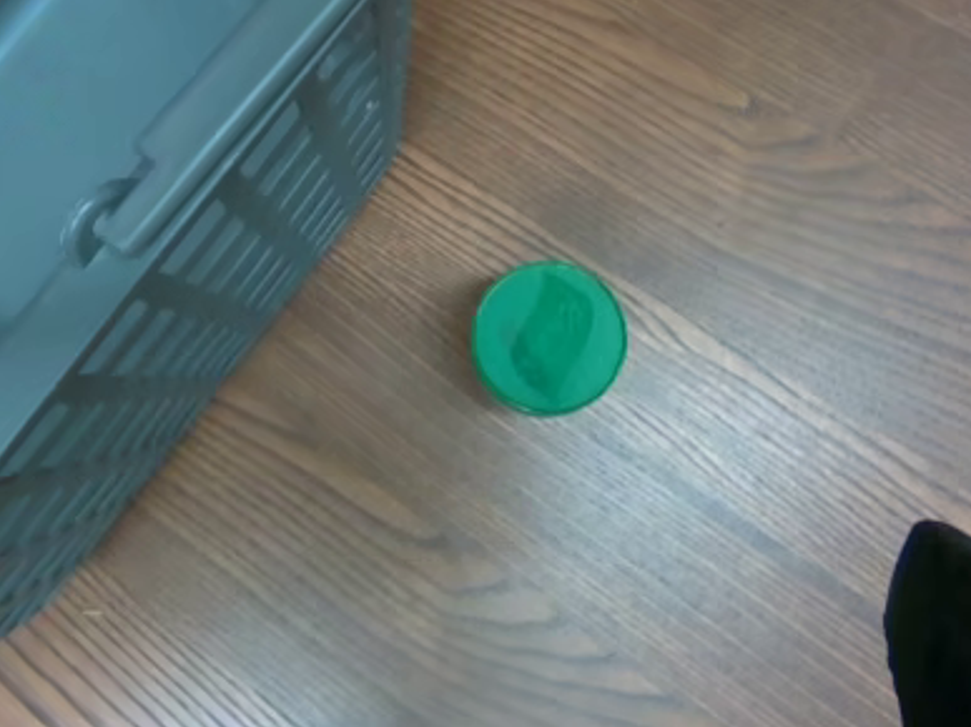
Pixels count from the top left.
The width of the green-lidded jar at x=550, y=319 is 0.064 m.
Along the camera's viewing axis, the green-lidded jar at x=550, y=319 is 0.348 m out.
